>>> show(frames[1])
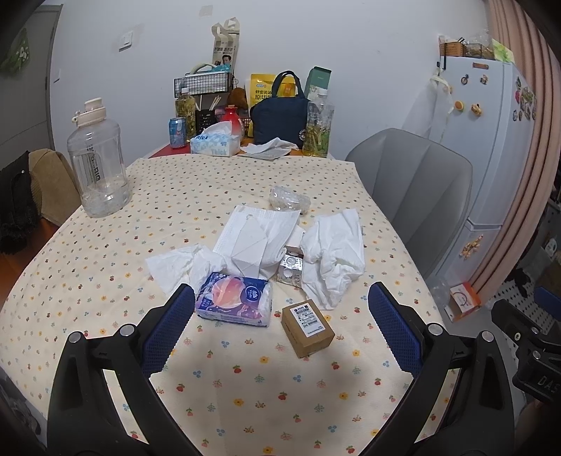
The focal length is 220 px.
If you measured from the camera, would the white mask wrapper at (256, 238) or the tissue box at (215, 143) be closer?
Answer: The white mask wrapper
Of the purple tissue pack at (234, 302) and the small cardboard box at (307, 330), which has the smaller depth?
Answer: The small cardboard box
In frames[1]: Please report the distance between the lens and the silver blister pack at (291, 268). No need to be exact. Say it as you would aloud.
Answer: Twenty-four centimetres
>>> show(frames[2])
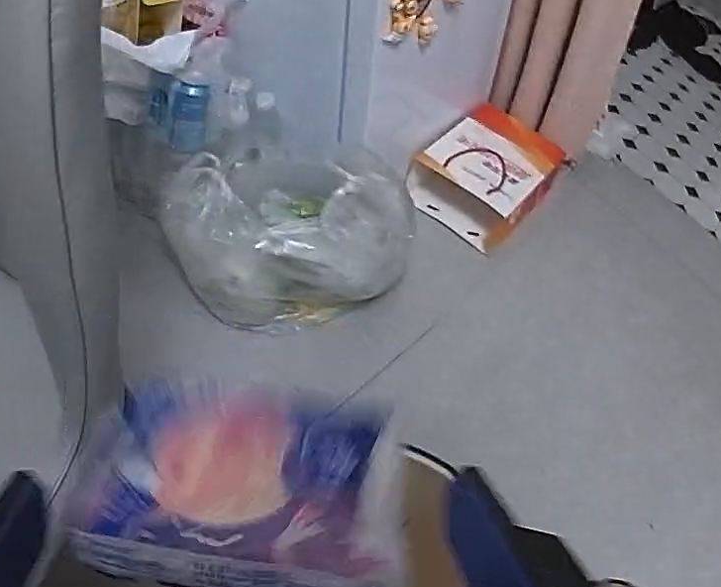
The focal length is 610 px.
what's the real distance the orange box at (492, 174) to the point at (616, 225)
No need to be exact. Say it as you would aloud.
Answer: Thirty-four centimetres
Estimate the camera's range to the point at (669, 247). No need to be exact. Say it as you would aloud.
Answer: One hundred twenty-one centimetres
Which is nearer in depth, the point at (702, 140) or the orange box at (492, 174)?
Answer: The orange box at (492, 174)
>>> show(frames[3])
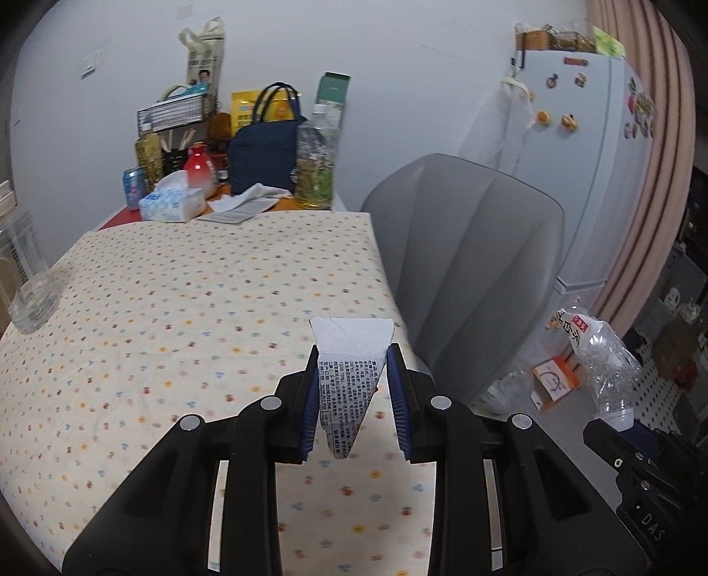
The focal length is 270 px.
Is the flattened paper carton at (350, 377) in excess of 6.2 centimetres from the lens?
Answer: Yes
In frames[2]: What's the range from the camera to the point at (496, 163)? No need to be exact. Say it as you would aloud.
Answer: One hundred eleven centimetres
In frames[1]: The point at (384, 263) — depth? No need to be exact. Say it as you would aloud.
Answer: Twenty-nine centimetres
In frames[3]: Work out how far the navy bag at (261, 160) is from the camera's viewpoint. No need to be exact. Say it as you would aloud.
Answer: Fifty-seven centimetres
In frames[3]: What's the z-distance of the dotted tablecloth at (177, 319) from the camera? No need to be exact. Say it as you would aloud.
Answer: Twenty-seven centimetres
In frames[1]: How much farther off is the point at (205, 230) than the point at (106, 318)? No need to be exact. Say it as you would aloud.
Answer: Fifteen centimetres
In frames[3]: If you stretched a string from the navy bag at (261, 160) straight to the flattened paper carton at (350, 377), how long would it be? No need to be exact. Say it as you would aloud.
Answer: Sixty centimetres
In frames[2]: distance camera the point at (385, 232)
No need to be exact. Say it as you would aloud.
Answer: Eighty-three centimetres
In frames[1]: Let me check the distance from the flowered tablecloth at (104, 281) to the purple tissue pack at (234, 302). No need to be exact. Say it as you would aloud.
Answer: Eighteen centimetres
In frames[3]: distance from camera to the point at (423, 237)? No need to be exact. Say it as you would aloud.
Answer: Sixty centimetres
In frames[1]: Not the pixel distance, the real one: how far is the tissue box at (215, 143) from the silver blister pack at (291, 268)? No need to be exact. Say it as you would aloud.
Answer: Forty-nine centimetres
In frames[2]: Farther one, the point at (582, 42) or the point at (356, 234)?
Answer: The point at (582, 42)
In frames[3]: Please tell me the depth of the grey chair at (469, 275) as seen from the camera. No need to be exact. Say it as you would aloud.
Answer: Fifty-two centimetres
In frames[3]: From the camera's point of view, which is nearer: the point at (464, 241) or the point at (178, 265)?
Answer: The point at (178, 265)
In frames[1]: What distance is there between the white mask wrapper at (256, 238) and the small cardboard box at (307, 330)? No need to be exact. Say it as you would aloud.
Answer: Twelve centimetres
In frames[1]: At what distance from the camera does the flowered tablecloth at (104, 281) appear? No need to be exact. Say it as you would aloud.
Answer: Twenty-one centimetres
